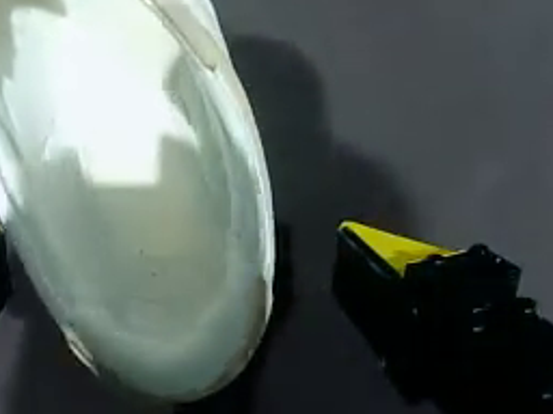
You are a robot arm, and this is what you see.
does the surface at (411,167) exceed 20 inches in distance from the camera Nope
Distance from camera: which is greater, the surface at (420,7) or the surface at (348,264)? The surface at (420,7)
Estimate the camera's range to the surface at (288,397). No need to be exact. 9 inches
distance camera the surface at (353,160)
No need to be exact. 9 inches
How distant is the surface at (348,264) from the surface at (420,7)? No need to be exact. 7 inches
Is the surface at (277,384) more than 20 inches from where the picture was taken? Nope
